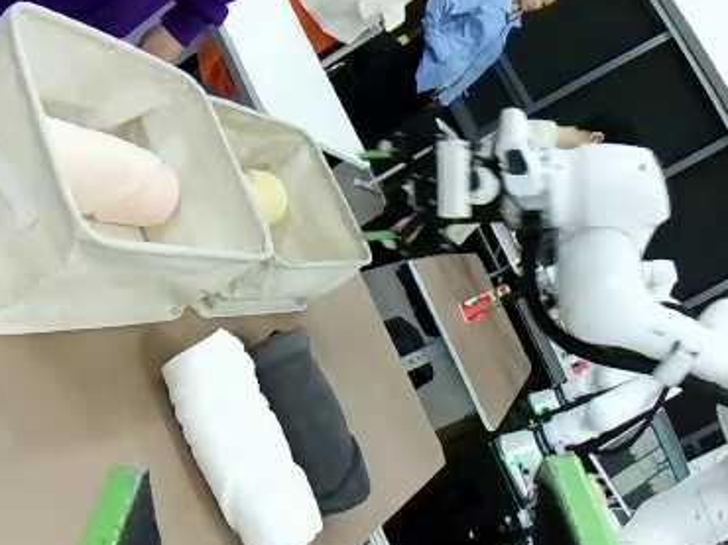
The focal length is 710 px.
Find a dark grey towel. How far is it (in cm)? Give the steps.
Pixel: (296, 390)
Opposite edges: (273, 337), (350, 505)
Size in the image = sqrt((350 - 273)**2 + (505 - 337)**2) = 185 px
True size ~ 19.9 cm
Depth = focal length * true size / size in the image = 710 * 19.9 / 185 = 76.4 cm
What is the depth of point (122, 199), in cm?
64.1
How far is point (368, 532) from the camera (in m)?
0.86
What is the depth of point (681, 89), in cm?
391.0
